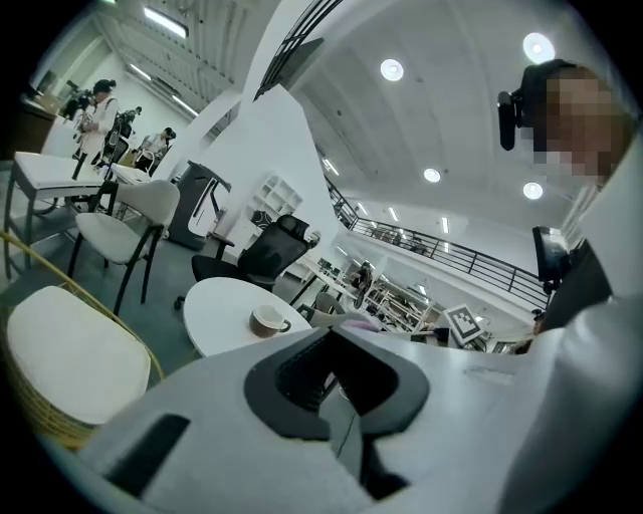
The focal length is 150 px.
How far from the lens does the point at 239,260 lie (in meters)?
1.272

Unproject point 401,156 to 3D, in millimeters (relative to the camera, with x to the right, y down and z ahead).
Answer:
(2614, -3424, 4460)

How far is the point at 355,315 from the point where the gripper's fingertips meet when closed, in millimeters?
938

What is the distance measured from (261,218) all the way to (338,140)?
16.178 ft

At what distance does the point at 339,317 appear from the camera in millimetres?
970

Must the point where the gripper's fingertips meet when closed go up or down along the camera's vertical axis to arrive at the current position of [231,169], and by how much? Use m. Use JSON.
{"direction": "up", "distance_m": 1.700}

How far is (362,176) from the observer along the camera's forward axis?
6.137m

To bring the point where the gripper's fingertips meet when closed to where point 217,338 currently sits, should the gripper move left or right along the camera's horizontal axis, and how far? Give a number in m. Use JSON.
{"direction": "left", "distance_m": 0.252}

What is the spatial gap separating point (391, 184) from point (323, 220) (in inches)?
139.78

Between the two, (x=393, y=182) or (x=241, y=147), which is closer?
(x=241, y=147)

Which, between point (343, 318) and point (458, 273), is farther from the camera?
point (458, 273)

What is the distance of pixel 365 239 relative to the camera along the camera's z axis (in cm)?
578.2

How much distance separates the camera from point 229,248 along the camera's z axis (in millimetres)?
2620

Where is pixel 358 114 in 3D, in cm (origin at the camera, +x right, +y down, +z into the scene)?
(108.5, -475.8, 406.0)

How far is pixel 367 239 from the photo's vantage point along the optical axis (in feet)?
18.853

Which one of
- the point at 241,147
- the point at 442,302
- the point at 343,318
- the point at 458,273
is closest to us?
the point at 343,318

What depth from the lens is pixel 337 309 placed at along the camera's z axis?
1.497m

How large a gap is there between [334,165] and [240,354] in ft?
24.706

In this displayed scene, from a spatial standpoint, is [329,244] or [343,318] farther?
[329,244]

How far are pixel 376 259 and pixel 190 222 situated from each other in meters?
5.553

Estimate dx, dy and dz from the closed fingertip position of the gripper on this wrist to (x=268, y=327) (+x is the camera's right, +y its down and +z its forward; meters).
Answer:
(-0.166, 0.149, 0.269)

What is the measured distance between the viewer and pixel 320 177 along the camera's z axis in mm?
3720

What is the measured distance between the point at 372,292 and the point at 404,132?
5499 millimetres

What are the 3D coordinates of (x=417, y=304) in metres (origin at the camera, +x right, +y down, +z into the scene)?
(2.861, 1.596, 4.245)

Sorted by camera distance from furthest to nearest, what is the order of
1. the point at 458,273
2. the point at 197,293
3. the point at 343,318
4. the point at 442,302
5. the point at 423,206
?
the point at 423,206 > the point at 442,302 > the point at 458,273 > the point at 343,318 > the point at 197,293

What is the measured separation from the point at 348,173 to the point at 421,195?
326.1cm

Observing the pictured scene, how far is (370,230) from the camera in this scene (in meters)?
6.203
